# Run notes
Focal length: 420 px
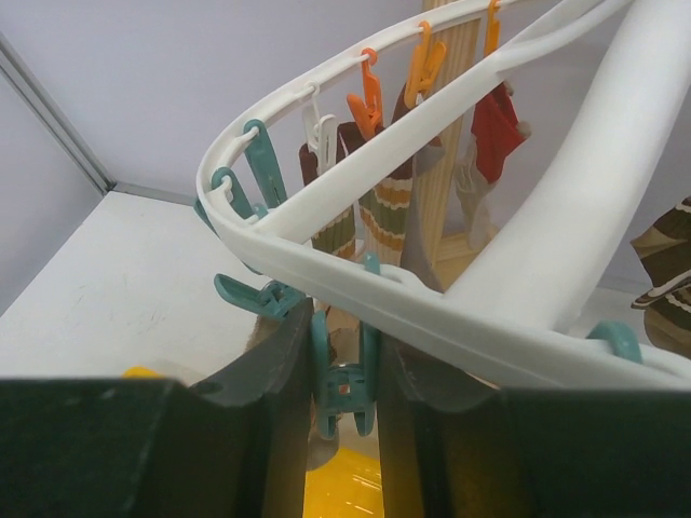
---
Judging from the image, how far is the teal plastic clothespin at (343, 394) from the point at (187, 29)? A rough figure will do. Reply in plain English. The point at (187, 29) lies at a distance from the teal plastic clothespin at (343, 394) of about 0.57m.
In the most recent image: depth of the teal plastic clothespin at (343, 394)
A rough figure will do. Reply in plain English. Along the camera's viewing axis, the teal plastic clothespin at (343, 394) is 0.13m out.
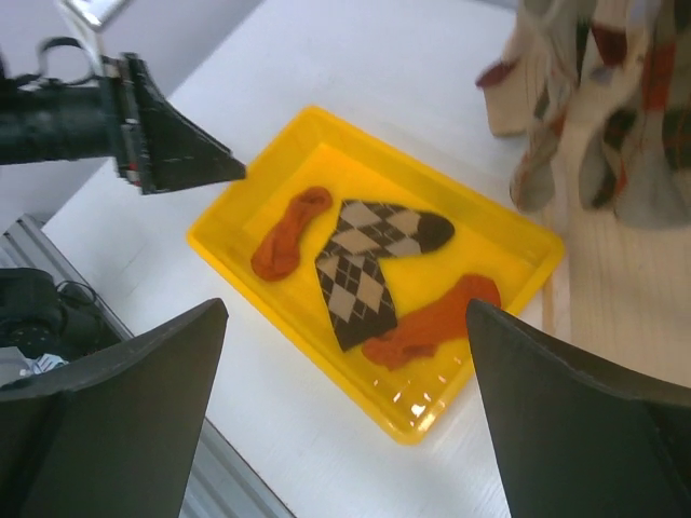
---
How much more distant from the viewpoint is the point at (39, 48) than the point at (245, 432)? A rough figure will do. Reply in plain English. How much farther the point at (39, 48) is than the point at (245, 432) from the camera: 0.16m.
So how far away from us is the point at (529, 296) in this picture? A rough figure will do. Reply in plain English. Seen from the camera, the point at (529, 296) lies at a depth of 0.39m.
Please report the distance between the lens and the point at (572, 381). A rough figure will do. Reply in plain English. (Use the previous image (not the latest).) The camera is separated from the point at (572, 381) by 0.09m.
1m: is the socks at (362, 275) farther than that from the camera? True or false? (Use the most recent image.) false
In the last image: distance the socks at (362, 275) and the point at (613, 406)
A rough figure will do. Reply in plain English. A straight line from the socks at (362, 275) to the point at (613, 406) would be 0.43m long.
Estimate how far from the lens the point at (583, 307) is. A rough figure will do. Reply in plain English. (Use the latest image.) The estimated depth of the point at (583, 307) from the camera is 0.43m.
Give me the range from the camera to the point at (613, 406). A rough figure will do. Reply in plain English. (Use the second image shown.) The range from the camera to the point at (613, 406) is 0.07m.
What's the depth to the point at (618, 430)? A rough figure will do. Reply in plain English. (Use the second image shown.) The z-distance from the camera to the point at (618, 430) is 0.07m.
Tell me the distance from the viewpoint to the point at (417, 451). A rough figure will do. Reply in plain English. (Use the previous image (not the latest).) From the lens, the point at (417, 451) is about 0.06m away.
